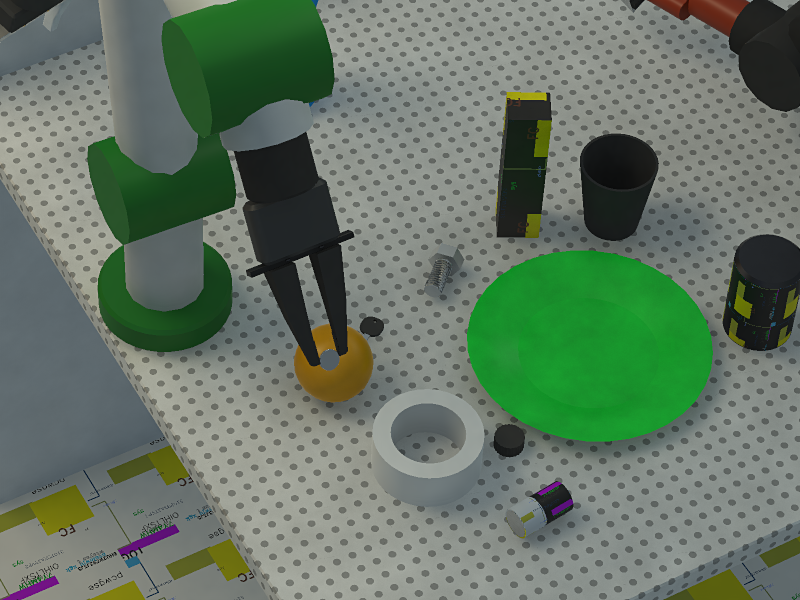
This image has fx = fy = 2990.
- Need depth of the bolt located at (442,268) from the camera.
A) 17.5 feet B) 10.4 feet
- B
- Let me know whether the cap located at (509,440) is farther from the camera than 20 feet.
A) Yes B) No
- B
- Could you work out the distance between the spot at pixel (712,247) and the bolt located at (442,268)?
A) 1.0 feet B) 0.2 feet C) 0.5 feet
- A
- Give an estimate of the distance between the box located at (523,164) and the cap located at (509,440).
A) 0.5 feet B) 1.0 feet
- B
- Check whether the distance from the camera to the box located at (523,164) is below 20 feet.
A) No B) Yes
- B
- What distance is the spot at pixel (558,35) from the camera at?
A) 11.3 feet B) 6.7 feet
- A
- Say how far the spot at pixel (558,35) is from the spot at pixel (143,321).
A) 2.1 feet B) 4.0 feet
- A
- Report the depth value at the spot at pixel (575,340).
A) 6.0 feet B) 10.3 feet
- B
